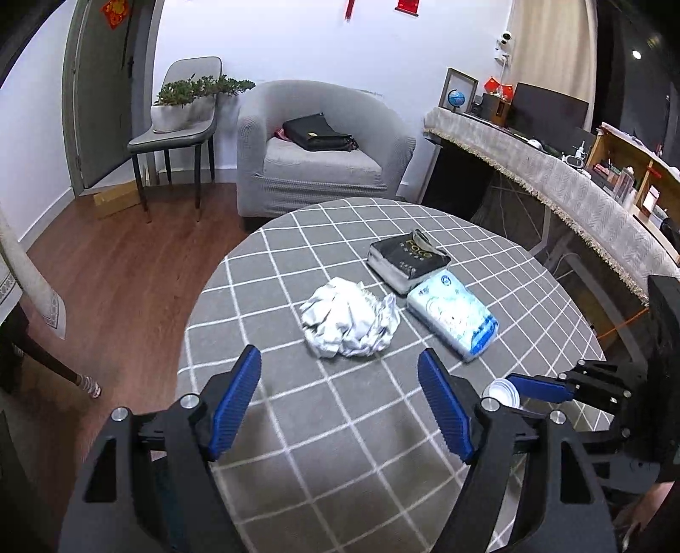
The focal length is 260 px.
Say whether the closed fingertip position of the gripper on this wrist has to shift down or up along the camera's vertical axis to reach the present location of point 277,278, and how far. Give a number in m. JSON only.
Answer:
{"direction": "up", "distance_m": 0.037}

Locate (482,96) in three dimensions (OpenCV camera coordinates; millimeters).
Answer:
(947, -1213, 1191)

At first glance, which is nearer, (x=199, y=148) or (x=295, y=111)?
(x=199, y=148)

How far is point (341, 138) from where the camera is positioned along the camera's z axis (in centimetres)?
106.6

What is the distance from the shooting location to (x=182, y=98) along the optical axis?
759 mm

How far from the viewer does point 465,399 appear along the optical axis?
0.078 meters

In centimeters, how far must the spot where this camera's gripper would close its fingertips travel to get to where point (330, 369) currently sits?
3.9

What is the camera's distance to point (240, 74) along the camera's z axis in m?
1.026

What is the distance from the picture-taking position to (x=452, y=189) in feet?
4.738

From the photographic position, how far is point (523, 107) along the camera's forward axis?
1021 millimetres

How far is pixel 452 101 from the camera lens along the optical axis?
3.972 ft

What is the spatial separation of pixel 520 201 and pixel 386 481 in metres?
1.625

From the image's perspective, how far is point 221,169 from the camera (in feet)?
4.599

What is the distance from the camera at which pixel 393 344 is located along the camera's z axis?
0.186m

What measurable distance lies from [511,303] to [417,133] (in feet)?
5.198

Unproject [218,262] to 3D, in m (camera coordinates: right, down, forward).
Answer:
(-0.473, -0.078, 0.956)

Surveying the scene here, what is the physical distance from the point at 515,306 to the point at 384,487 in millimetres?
240

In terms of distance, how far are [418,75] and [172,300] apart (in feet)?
5.683

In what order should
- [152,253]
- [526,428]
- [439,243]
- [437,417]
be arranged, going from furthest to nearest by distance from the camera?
[152,253] > [439,243] > [437,417] > [526,428]

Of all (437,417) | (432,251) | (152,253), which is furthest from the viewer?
(152,253)

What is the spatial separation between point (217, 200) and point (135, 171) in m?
0.512

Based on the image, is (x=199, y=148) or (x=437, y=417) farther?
(x=199, y=148)

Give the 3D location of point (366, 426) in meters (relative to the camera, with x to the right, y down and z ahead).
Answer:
(0.017, 0.085, 0.138)

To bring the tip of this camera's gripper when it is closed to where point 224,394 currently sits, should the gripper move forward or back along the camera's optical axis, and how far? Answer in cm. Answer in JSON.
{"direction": "back", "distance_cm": 5.1}

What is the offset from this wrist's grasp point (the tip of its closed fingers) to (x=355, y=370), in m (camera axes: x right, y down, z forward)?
(0.012, 0.023, 0.034)

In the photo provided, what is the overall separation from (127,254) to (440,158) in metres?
1.696

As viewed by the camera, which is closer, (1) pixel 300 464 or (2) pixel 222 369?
(1) pixel 300 464
